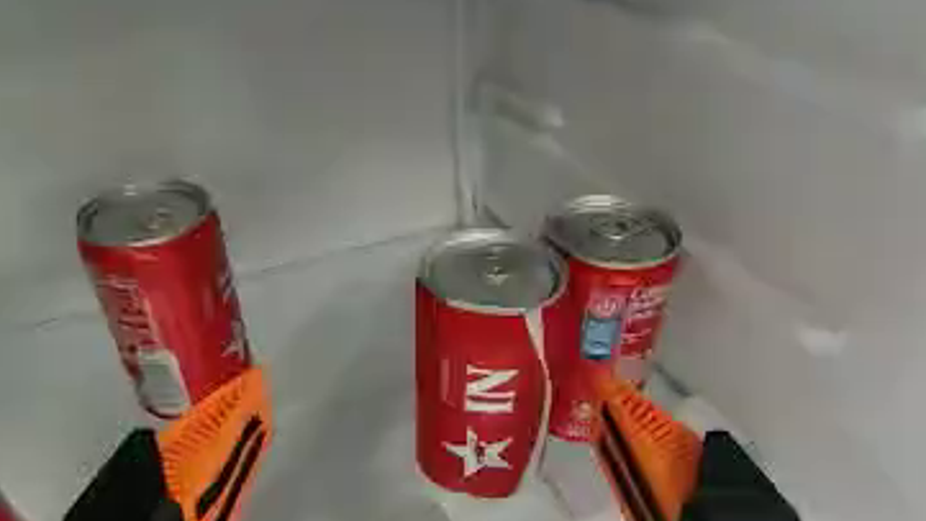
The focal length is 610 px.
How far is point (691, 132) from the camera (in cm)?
26.2
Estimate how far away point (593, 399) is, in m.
0.265
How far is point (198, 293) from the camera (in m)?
0.265
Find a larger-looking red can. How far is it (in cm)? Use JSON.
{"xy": [152, 237], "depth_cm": 24.7}
